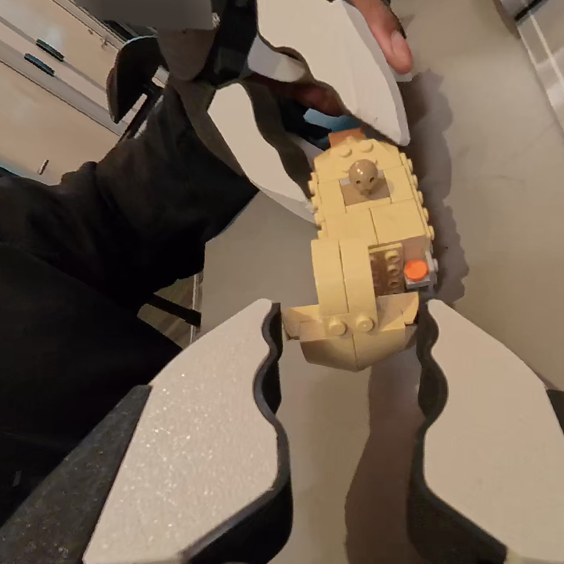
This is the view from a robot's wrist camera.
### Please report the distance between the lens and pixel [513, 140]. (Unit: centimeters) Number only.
18.2

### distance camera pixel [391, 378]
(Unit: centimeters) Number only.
17.7

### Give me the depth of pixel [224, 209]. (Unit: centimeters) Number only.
39.8

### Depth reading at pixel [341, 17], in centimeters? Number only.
17.7

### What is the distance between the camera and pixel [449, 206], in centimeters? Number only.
19.4

